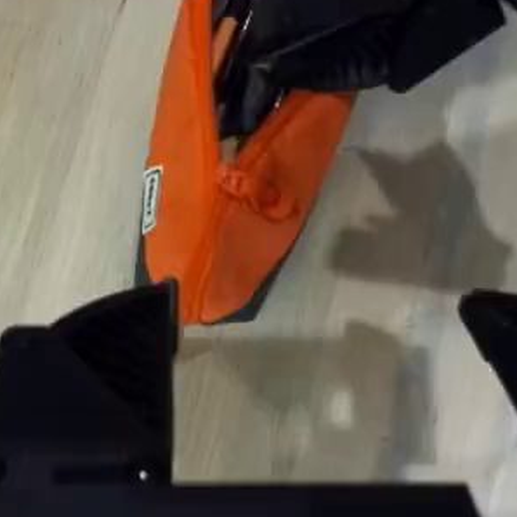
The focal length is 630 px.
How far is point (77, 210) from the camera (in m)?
0.410
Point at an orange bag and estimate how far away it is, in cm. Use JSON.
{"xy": [224, 209], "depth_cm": 30.8}
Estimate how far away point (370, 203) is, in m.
0.400
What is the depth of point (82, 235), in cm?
40.7
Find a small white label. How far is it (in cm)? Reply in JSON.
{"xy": [151, 189], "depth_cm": 36.4}
